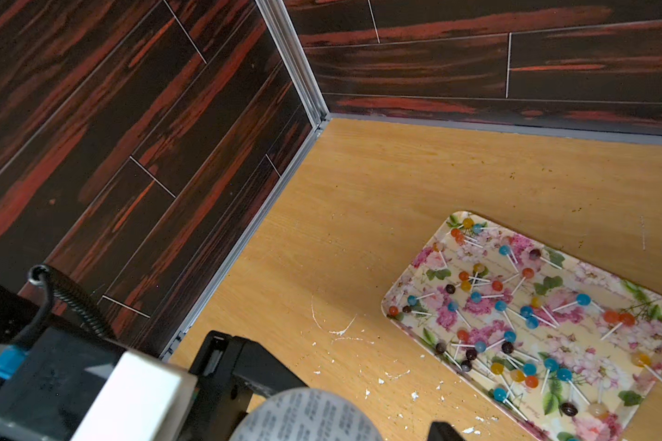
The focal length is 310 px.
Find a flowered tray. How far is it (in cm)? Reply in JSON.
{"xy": [611, 378], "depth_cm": 35.5}
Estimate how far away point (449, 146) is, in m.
0.611
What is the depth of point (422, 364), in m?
0.448
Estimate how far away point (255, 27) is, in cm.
67.4
